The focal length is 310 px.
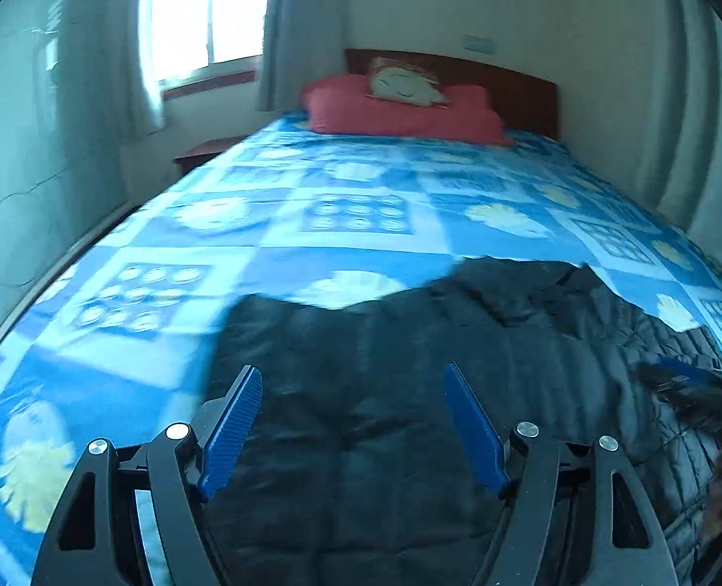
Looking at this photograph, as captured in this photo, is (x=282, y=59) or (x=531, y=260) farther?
(x=282, y=59)

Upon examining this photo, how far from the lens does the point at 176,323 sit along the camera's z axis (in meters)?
0.248

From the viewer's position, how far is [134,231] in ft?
1.331

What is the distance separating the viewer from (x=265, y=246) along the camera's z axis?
14.51 inches

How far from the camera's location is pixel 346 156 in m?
0.725

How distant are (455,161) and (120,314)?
31.24 inches

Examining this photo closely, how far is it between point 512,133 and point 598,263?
1.169 metres

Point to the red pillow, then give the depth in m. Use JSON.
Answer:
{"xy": [399, 110], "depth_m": 1.007}

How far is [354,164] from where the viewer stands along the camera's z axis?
668mm

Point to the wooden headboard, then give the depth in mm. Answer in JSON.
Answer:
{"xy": [514, 93], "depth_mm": 1181}

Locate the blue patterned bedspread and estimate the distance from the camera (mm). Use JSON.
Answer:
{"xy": [350, 217], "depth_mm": 433}

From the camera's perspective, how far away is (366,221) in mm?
425

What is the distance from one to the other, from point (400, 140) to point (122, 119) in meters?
1.851

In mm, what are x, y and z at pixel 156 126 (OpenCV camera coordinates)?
(-1205, -990, 1303)

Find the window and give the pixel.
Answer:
(205, 14)

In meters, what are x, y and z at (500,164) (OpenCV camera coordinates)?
(0.401, -0.364, 0.750)

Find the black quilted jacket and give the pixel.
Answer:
(399, 406)

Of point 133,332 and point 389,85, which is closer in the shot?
point 133,332

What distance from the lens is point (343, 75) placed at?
1.136 m

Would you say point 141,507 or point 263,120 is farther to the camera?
point 263,120

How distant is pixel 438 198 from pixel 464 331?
34.8 centimetres

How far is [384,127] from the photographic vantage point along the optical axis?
0.991 m
